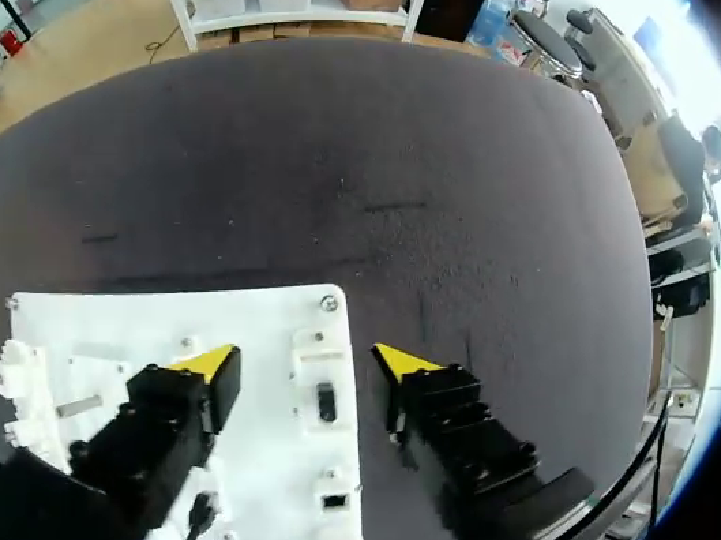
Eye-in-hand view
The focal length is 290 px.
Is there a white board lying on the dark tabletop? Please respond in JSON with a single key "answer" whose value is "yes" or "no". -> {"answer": "yes"}
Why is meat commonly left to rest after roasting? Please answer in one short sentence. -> Resting helps the meat retain its juices when it is carved.
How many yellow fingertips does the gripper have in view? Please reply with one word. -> Two
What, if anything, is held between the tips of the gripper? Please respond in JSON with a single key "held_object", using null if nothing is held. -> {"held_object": null}
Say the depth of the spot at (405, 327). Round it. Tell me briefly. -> It's 0.18 m away.
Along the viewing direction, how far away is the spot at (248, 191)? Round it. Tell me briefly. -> It's roughly 0.17 m from the lens.
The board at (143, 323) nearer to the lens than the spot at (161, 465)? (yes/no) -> No
